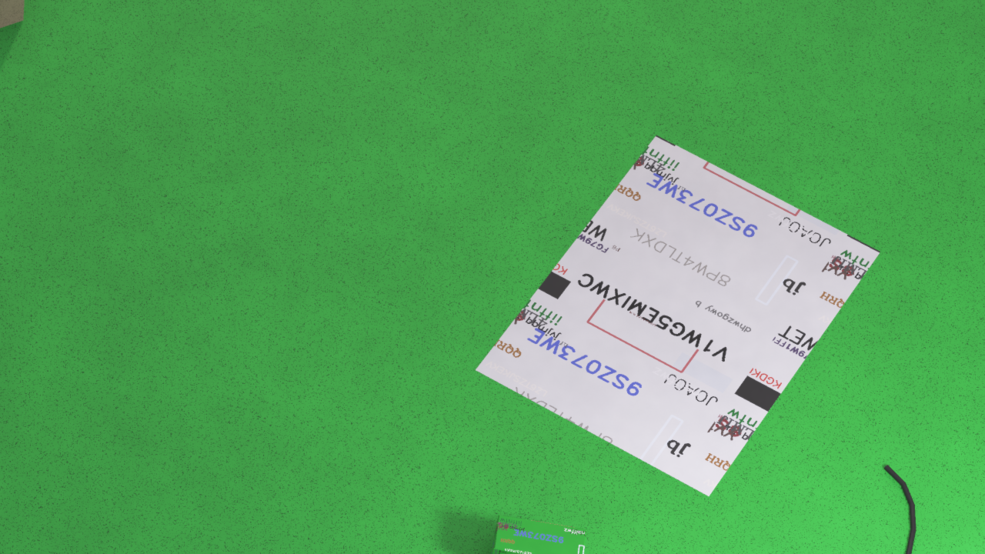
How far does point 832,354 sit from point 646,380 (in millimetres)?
155

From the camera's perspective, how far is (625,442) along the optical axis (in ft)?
10.651

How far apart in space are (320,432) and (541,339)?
0.663 ft

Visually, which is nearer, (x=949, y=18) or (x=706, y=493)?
(x=706, y=493)

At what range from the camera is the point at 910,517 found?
3.231 m

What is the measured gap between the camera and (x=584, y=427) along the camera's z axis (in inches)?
127.97

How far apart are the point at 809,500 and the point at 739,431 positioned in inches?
3.19

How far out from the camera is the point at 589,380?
3280 millimetres

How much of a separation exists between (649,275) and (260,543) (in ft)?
1.366

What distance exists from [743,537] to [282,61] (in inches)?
22.80

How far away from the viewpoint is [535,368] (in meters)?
3.281

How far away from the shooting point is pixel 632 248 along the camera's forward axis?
3368 mm

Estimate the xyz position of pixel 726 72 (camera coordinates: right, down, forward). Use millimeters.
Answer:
(196, -171, 3499)

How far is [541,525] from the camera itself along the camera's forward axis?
3146 mm

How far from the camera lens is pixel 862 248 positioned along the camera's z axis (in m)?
3.397

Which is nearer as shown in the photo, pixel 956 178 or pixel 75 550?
pixel 75 550

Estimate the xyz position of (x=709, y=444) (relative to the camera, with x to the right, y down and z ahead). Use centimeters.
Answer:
(16.9, 13.0, 325.5)

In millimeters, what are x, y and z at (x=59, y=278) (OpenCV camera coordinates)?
(-340, 1, 3280)

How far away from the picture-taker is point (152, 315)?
326.8 centimetres

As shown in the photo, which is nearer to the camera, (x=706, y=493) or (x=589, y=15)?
(x=706, y=493)

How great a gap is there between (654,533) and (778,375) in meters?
0.191
